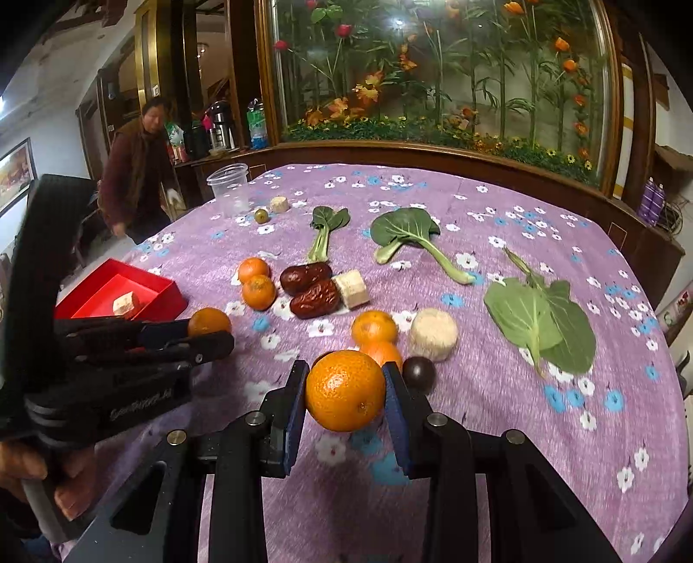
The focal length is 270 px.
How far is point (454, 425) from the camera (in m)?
0.072
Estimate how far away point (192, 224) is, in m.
0.438
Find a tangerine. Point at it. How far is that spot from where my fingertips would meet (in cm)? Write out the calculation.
Where the fingertips would meet: at (344, 372), depth ≈ 12.9 cm
Tangerine: at (371, 325), depth ≈ 18.8 cm
Ahead = object depth − fingertip depth = 18.8 − 12.9 = 5.9 cm
Right of the fingertips ≈ 2.0 cm
Down from the fingertips ≈ -1.8 cm
Distance = √(ahead² + right² + down²) = √(5.9² + 2.0² + (-1.8)²) = 6.5 cm
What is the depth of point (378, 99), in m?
1.013
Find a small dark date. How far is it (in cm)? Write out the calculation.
Position in the image: (321, 299)
Opposite edges: (296, 316), (337, 288)
Span in the image = √((337 − 296)² + (316 − 288)²) = 50 px
Real span ≈ 4.2 cm
Depth = focal length × real span ÷ span in the image = 270 × 4.2 ÷ 50 = 22.7 cm
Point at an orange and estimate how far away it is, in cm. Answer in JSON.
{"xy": [345, 386], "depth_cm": 9.7}
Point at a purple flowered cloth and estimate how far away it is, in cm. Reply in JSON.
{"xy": [340, 515], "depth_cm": 11.3}
